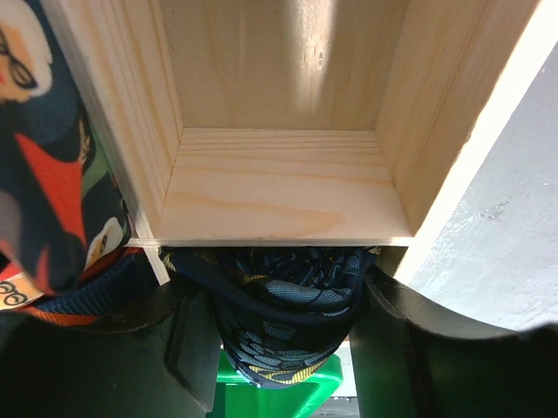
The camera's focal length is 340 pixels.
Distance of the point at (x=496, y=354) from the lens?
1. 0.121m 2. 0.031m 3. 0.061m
2
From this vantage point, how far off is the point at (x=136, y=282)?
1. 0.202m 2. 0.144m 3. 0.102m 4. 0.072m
3
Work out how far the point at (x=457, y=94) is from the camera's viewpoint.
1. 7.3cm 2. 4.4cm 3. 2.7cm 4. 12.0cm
1
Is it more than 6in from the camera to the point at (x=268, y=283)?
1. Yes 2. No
2
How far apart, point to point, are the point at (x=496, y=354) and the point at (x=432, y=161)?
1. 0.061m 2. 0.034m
1
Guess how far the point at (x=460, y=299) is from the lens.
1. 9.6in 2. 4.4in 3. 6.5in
1
